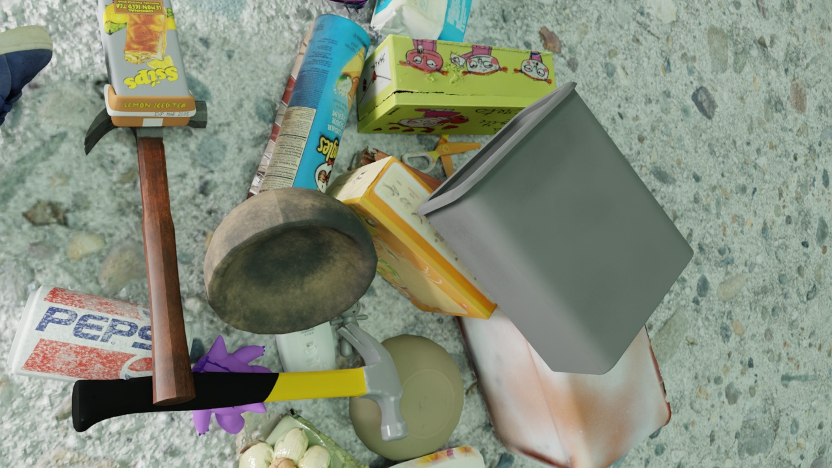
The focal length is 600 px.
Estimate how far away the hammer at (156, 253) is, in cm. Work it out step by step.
Edge pixels: (195, 101), (181, 403)
Actual size across the line of sight ≈ 27.3 cm
Size in pixels = √((195 - 181)² + (403 - 101)²) = 302 px
Distance = focal length · actual size / size in pixels = 600 · 27.3 / 302 = 54.2 cm
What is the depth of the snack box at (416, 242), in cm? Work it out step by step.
Edge pixels: (382, 158), (487, 319)
Actual size across the line of sight ≈ 21.7 cm
Size in pixels = √((487 - 382)² + (319 - 158)²) = 192 px
Distance = focal length · actual size / size in pixels = 600 · 21.7 / 192 = 67.8 cm
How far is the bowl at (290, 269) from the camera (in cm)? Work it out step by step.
Edge pixels: (204, 260), (377, 260)
Actual size across the line of sight ≈ 16.8 cm
Size in pixels = 377 - 204 = 173 px
Distance = focal length · actual size / size in pixels = 600 · 16.8 / 173 = 58.3 cm
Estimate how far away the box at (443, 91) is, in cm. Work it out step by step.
Edge pixels: (358, 84), (555, 87)
Actual size across the line of sight ≈ 23.7 cm
Size in pixels = √((555 - 358)² + (87 - 84)²) = 197 px
Distance = focal length · actual size / size in pixels = 600 · 23.7 / 197 = 72.2 cm
